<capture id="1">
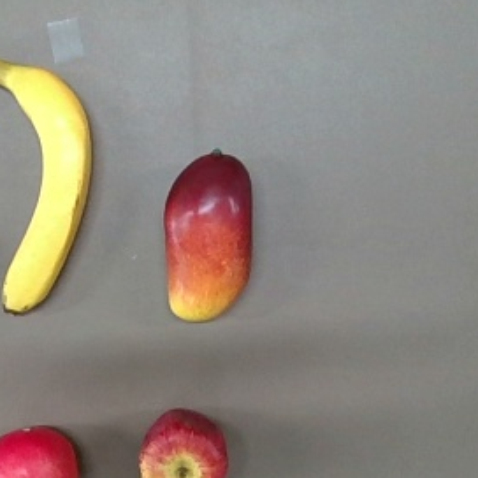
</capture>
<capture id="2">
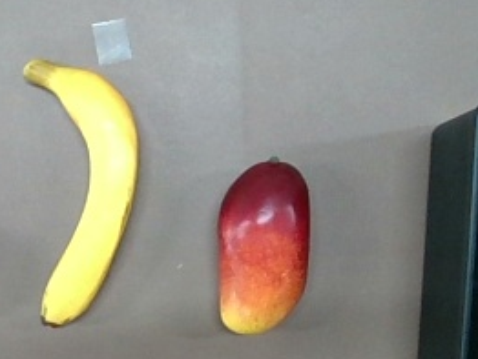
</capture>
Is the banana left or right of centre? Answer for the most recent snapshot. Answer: left
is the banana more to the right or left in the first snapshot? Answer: left
